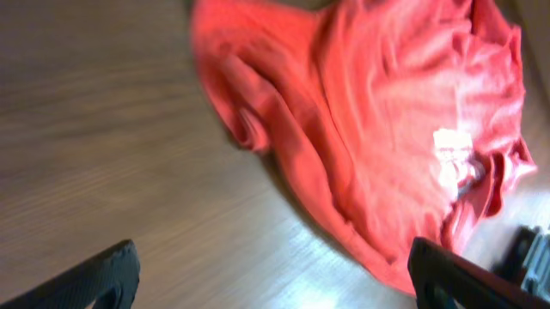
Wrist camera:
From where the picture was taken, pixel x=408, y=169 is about 30.0 centimeters away.
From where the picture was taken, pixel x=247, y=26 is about 22.9 centimeters away.
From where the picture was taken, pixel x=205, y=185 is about 18.7 centimeters away.
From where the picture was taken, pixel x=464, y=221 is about 33.0 centimeters away.
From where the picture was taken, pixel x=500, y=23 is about 47.1 centimeters away.
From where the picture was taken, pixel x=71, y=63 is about 16.2 centimeters away.
